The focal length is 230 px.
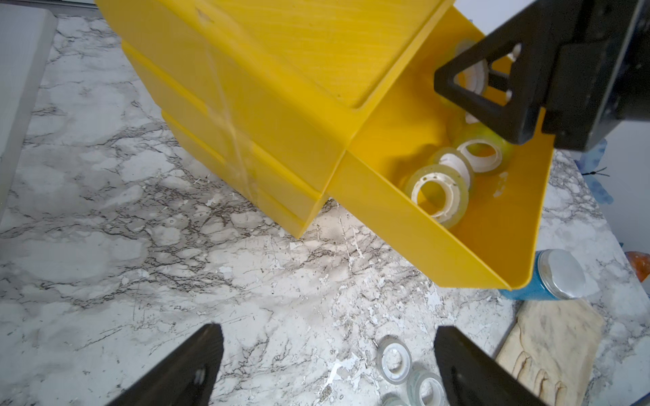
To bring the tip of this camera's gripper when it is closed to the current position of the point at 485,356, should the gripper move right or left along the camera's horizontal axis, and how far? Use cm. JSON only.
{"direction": "right", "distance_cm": 5.3}

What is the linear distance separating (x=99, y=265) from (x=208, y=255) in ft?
0.364

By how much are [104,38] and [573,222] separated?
883mm

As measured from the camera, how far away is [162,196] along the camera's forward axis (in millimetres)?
293

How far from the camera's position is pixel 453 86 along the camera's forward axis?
17.4cm

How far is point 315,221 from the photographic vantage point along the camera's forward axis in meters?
0.331

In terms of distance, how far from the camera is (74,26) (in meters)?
0.341

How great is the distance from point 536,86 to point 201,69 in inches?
7.53

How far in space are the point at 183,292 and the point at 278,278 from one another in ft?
0.361

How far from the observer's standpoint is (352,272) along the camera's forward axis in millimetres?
321

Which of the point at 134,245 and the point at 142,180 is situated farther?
the point at 142,180

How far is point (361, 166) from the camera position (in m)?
0.127

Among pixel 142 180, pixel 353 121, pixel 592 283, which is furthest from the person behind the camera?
pixel 592 283

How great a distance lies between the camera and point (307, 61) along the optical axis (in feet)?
0.404

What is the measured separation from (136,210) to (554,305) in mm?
631

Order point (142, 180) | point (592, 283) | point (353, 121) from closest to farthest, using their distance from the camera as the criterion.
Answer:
point (353, 121) < point (142, 180) < point (592, 283)

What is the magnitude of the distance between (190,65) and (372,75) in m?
0.117

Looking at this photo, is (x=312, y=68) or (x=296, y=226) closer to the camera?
(x=312, y=68)

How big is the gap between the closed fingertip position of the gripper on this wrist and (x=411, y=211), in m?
0.077

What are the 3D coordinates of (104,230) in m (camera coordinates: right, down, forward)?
(-0.262, 0.026, 0.267)

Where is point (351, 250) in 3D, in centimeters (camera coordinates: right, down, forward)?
(3.4, 5.9, 33.1)

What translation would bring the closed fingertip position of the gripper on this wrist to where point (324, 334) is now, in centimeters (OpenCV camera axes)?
(-0.4, 10.0, 19.3)

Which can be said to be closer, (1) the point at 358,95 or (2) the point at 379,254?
(1) the point at 358,95

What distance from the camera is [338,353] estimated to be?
0.933ft

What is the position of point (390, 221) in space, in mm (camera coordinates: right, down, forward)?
(42, 9, 152)

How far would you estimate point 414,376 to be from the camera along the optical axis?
291mm

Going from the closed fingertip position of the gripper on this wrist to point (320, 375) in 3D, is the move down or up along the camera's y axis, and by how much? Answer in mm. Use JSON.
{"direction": "down", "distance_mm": 139}
